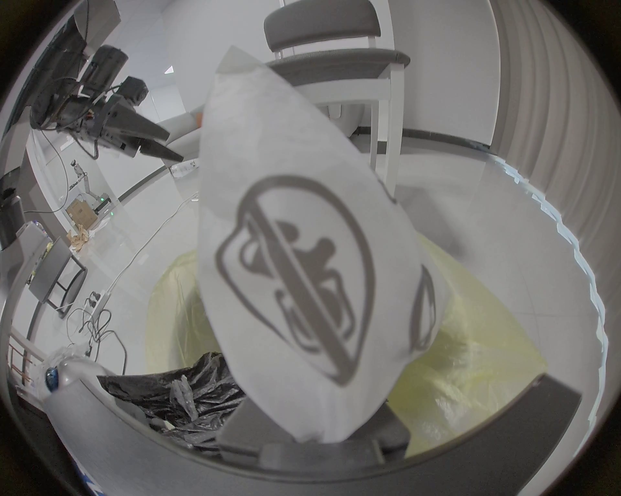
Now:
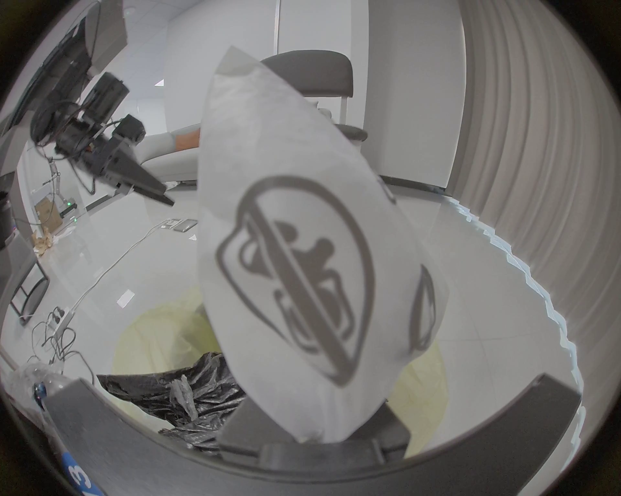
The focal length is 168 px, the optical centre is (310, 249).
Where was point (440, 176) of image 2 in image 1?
[483, 132]
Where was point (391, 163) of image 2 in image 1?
[429, 115]
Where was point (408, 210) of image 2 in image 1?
[452, 166]
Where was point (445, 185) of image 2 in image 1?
[490, 142]
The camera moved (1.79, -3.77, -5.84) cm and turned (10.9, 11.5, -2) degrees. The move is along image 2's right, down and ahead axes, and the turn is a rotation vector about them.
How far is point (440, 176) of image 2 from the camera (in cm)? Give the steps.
Match in image 1: (483, 132)
Lens distortion: too large to triangulate
Estimated depth ≈ 152.3 cm
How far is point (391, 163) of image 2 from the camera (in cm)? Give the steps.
Match in image 1: (429, 115)
Lens distortion: too large to triangulate
Estimated depth ≈ 159.9 cm
